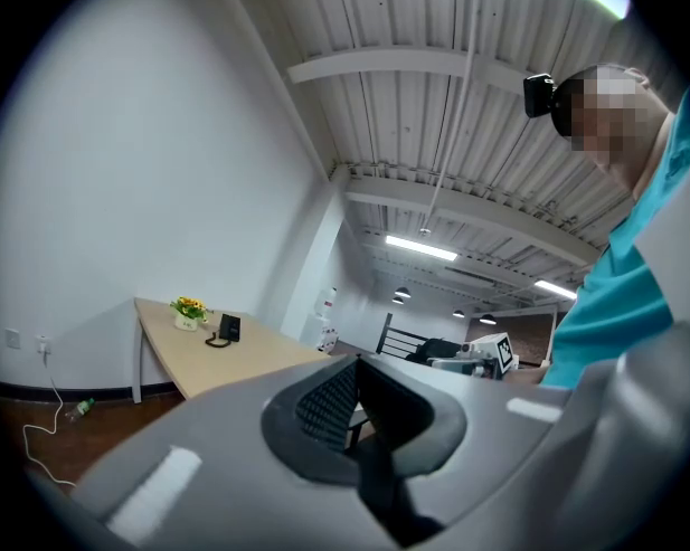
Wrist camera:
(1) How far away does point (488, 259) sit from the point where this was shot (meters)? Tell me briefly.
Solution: 2.46 m from the camera.
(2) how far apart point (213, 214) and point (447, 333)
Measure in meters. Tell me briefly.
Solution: It comes to 4.93 m.
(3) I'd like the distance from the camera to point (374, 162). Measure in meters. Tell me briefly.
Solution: Depth: 1.69 m.
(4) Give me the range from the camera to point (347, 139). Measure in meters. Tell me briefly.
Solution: 1.49 m from the camera.
